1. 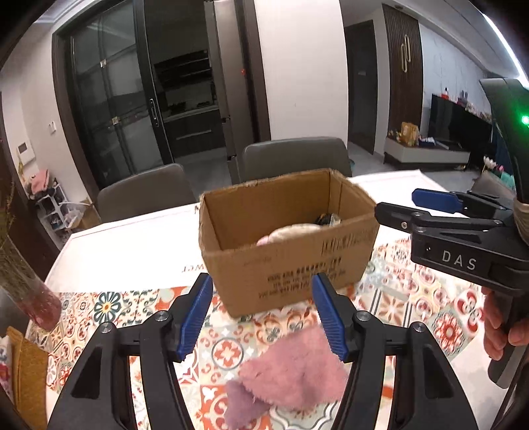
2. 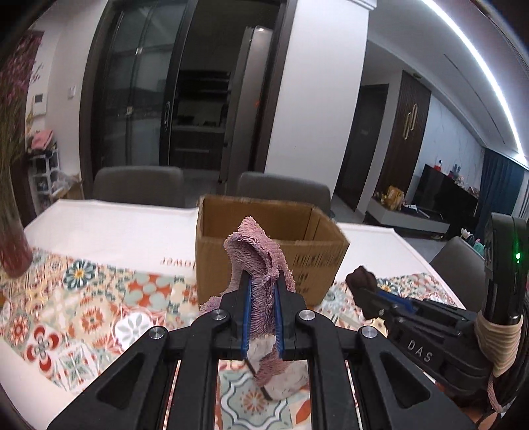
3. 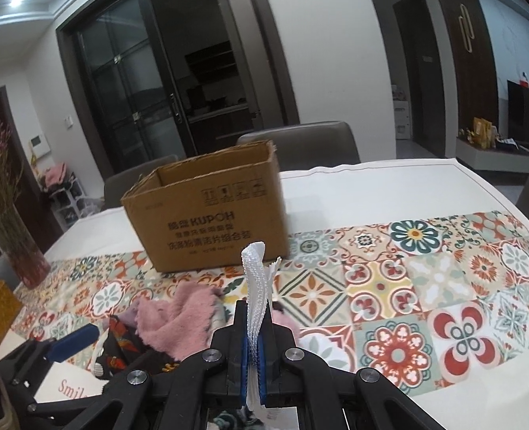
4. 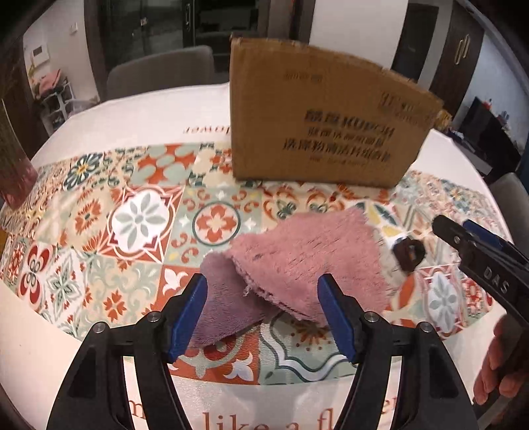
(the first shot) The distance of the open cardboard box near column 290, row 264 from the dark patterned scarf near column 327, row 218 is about 12.8 centimetres.
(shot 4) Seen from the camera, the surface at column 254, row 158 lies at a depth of 20.3 centimetres.
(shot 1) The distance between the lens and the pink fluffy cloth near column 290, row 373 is 19.7 centimetres.
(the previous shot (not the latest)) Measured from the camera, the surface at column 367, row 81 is 117.0 centimetres away.
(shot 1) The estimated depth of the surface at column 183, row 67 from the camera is 226.9 centimetres.
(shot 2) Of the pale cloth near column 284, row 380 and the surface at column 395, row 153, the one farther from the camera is the surface at column 395, row 153.
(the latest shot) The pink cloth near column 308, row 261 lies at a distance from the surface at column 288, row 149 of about 11.2 centimetres.
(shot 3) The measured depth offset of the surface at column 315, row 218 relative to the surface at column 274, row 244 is 10.1 centimetres.
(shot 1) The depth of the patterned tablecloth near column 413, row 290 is 28.2 centimetres.
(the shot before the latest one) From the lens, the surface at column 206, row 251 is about 35.8 centimetres away.
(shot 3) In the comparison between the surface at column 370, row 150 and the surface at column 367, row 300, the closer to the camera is the surface at column 367, row 300.
